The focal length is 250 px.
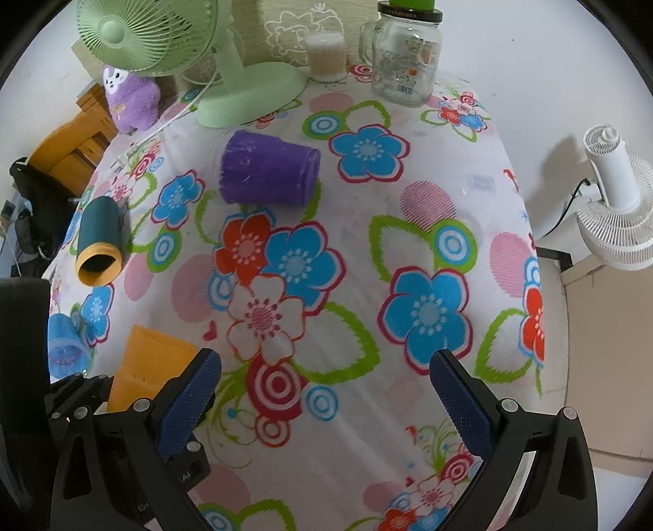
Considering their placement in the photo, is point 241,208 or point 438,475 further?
point 241,208

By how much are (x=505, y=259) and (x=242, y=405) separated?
262 mm

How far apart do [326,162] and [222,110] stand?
189mm

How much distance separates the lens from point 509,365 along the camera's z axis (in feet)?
0.53

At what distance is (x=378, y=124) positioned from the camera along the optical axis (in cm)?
24.9

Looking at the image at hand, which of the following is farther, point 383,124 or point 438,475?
point 383,124

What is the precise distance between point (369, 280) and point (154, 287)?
0.693 feet

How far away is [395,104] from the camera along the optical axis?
10.22 inches

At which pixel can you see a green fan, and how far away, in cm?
[229, 73], 24.5 cm

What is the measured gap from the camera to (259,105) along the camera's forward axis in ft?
0.88

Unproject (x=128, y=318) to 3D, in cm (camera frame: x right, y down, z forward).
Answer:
(-21.5, 4.3, 21.1)

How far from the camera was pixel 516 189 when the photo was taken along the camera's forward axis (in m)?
0.21

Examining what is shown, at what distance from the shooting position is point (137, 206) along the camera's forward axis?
0.26 metres

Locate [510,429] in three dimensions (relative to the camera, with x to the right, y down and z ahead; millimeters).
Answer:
(57, 46, 50)

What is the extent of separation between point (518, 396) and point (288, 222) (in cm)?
26.1

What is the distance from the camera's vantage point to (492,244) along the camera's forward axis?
194 mm

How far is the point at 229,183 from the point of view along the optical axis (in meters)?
0.18
